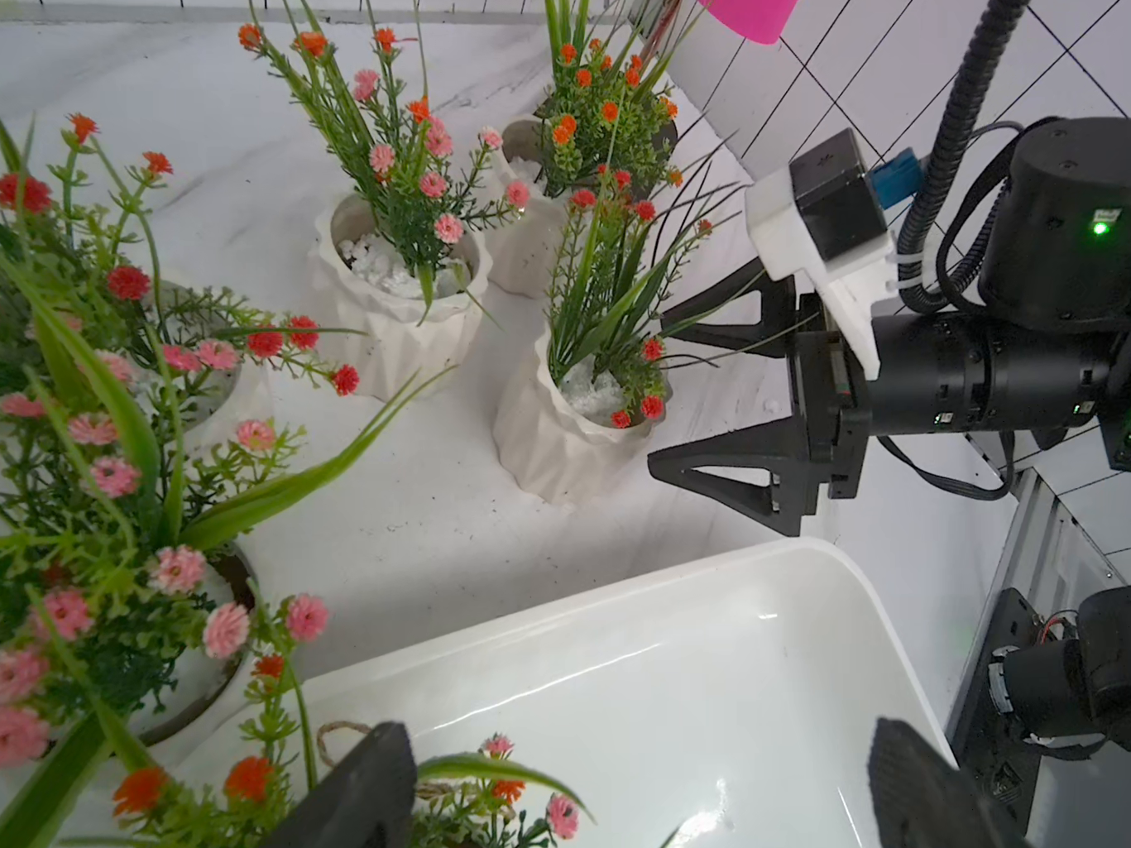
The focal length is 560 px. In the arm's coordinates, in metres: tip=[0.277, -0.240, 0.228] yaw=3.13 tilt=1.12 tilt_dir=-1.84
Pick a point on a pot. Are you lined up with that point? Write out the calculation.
Pot: at (562, 454)
Where the gripper would land if lowered vertically: (412, 795)
Gap right in the image ~ 0.039 m
Gap up in the image ~ 0.148 m
Image right, in the arm's axes = (cos(yaw), sin(yaw)) = (cos(3.13), sin(3.13)) = (-1.000, 0.012)
Image up, in the arm's axes = (-sin(yaw), cos(yaw)) = (-0.012, -1.000)
Move = gap right * image right + gap up * image up = 0.039 * (-1.000, 0.012) + 0.148 * (-0.012, -1.000) = (-0.041, -0.148) m
Target = tip + move = (0.277, -0.240) + (-0.041, -0.148) = (0.236, -0.388) m
Distance to move = sqrt((-0.041)**2 + (-0.148)**2) = 0.154 m
Lined up (within 0.02 m)? 0.154 >= 0.02, so no
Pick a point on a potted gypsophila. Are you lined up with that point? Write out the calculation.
Potted gypsophila: at (595, 361)
Where the gripper would land if lowered vertically: (412, 795)
Gap right in the image ~ 0.047 m
Gap up in the image ~ 0.197 m
Image right, in the arm's axes = (cos(yaw), sin(yaw)) = (cos(3.13), sin(3.13)) = (-1.000, 0.012)
Image up, in the arm's axes = (-sin(yaw), cos(yaw)) = (-0.012, -1.000)
Move = gap right * image right + gap up * image up = 0.047 * (-1.000, 0.012) + 0.197 * (-0.012, -1.000) = (-0.049, -0.196) m
Target = tip + move = (0.277, -0.240) + (-0.049, -0.196) = (0.228, -0.436) m
Distance to move = sqrt((-0.049)**2 + (-0.196)**2) = 0.202 m
Lined up (within 0.02 m)? 0.202 >= 0.02, so no
